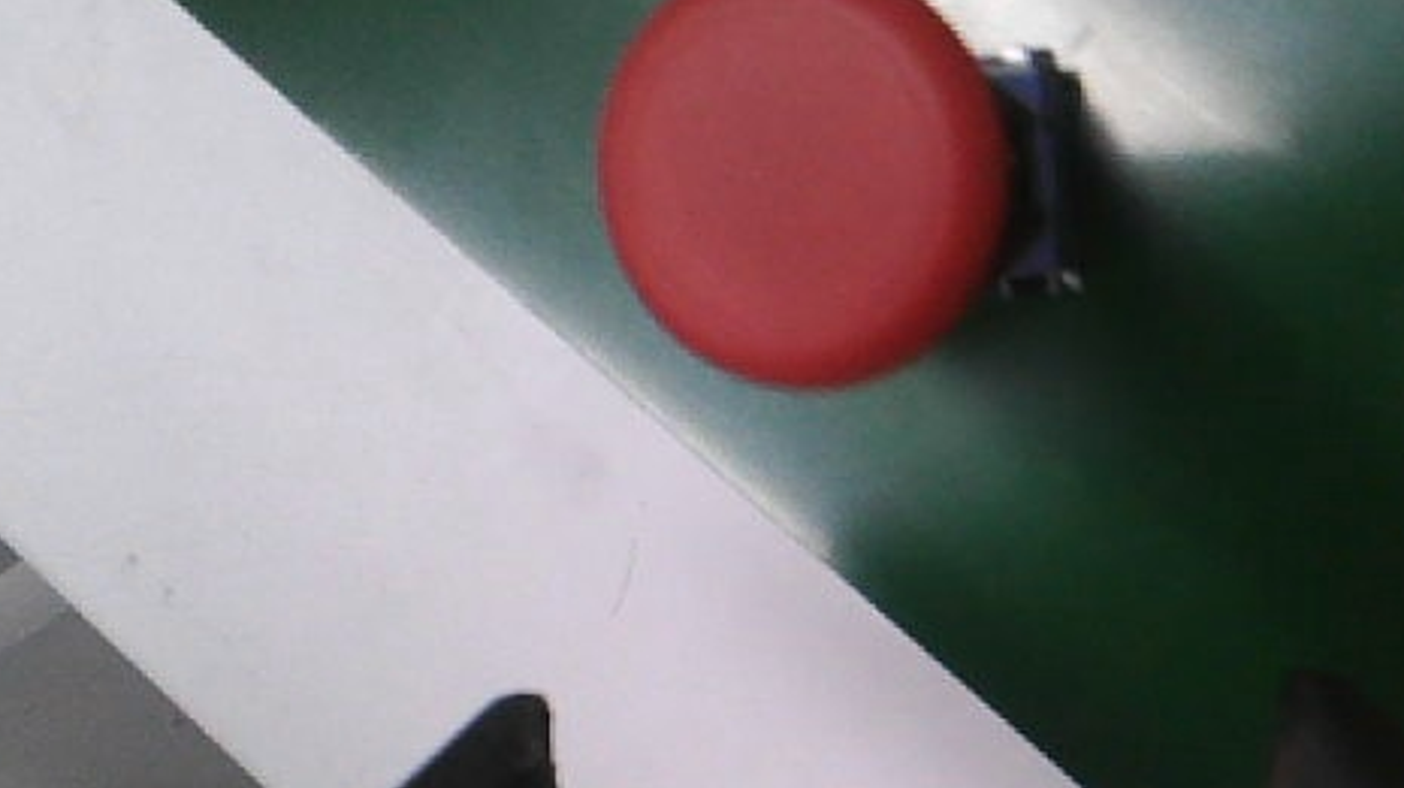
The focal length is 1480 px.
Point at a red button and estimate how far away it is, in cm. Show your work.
Location: (801, 143)
Endpoints: (650, 19), (953, 322)
Apparent size = sqrt((953 - 650)^2 + (322 - 19)^2) = 429 px
Physical size: about 3.9 cm
Distance from the camera = focal length * physical size / apparent size = 1480 * 3.9 / 429 = 13.5 cm
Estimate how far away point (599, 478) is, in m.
0.293
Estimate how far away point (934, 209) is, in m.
0.132
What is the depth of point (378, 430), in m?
0.302
